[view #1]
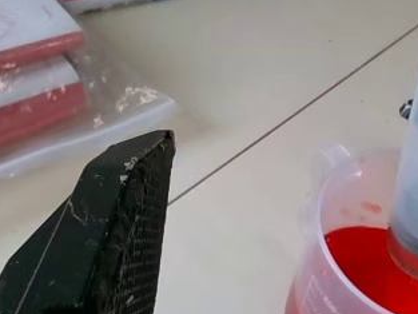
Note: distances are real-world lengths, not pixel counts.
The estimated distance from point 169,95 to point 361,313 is 25 cm.
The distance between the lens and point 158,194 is 9 cm.
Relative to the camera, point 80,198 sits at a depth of 7 cm.
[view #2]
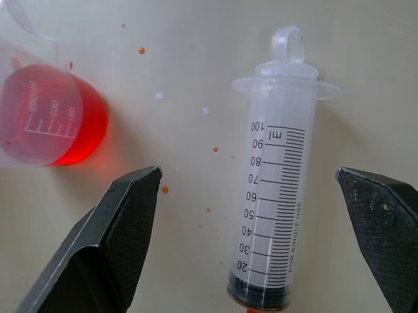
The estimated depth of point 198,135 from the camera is 17 cm.
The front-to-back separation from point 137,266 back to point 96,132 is 10 cm.
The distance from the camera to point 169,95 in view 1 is 42 cm.
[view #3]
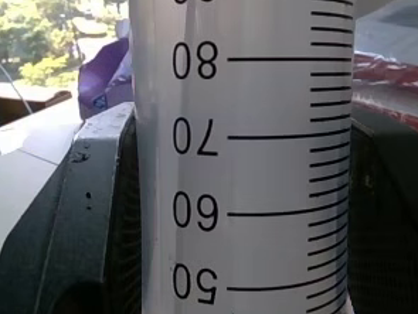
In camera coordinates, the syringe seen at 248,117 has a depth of 7 cm.
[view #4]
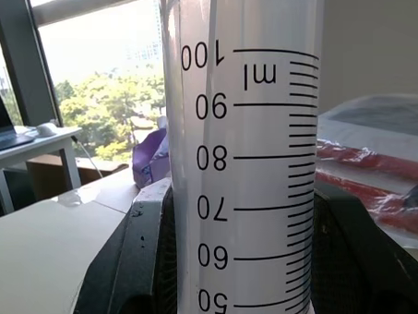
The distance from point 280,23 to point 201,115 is 2 cm.
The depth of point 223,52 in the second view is 17 cm.
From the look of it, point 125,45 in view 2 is 18 cm from the camera.
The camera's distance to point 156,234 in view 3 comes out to 8 cm.
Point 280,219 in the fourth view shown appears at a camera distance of 7 cm.
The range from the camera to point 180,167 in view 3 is 7 cm.
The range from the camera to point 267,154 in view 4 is 7 cm.
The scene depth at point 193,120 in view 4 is 7 cm.
